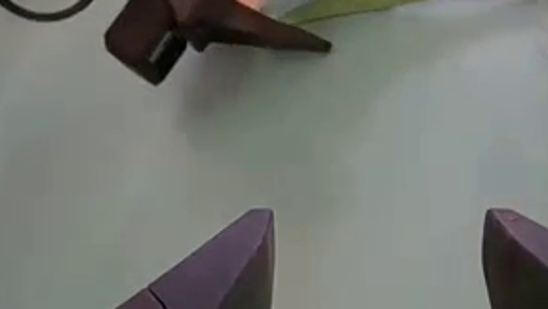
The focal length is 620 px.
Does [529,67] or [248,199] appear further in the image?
[248,199]

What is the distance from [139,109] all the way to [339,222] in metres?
0.169

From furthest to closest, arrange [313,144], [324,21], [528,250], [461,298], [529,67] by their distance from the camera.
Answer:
[324,21], [313,144], [529,67], [461,298], [528,250]

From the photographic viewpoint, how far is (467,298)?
23.5 centimetres

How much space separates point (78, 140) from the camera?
15.97 inches

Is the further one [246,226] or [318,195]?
[318,195]

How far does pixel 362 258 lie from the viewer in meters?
0.266

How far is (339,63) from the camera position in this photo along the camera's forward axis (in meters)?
0.335

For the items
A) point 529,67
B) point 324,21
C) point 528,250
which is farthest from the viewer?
point 324,21

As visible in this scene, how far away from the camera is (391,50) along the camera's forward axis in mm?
323

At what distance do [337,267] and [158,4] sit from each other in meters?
0.158

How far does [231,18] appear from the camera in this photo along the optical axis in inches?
12.82

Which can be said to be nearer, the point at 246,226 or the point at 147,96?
the point at 246,226

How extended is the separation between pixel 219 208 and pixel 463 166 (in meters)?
0.125

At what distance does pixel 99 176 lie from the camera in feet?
1.234

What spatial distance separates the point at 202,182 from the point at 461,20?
0.161 meters

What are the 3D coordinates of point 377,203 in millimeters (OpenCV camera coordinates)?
(47, 22, 277)

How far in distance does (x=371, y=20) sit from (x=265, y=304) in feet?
0.891

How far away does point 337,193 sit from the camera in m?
0.291

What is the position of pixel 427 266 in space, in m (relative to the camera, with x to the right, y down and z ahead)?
(0.063, 0.046, 0.251)

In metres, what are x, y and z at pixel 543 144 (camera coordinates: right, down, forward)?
(0.115, -0.004, 0.254)

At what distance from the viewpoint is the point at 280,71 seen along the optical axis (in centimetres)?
35.3

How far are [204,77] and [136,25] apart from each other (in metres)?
0.073
